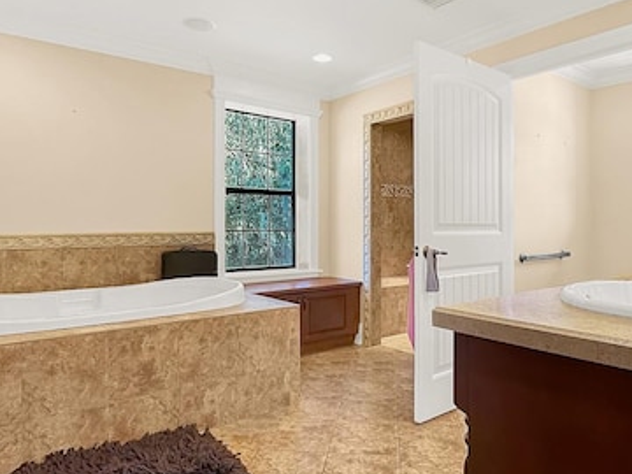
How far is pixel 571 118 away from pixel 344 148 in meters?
2.07

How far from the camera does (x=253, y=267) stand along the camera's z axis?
14.0ft

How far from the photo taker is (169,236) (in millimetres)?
3642

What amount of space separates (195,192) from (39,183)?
105cm

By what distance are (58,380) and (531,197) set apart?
3.42 meters

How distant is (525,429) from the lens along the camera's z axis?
2.82 ft

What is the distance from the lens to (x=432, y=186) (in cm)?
249

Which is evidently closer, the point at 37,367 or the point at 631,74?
the point at 37,367

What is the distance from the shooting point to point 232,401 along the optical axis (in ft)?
8.37

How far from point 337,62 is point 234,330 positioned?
230cm

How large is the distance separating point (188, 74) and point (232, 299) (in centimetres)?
196

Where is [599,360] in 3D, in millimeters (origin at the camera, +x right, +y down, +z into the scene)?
(429, 185, 701)

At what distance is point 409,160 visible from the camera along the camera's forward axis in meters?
4.52

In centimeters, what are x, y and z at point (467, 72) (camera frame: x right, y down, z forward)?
(90, -97, 270)

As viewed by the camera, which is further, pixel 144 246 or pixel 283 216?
pixel 283 216

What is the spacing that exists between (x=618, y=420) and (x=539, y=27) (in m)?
2.72

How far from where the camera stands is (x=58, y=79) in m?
3.20

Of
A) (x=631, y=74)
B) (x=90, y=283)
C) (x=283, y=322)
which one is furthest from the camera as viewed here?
(x=631, y=74)

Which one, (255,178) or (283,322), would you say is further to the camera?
(255,178)

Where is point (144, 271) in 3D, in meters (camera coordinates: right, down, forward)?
(-1.24, 0.24, 3.53)

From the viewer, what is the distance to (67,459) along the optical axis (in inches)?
81.2

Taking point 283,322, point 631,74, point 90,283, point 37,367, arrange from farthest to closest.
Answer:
point 631,74, point 90,283, point 283,322, point 37,367

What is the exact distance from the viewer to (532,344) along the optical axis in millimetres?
789
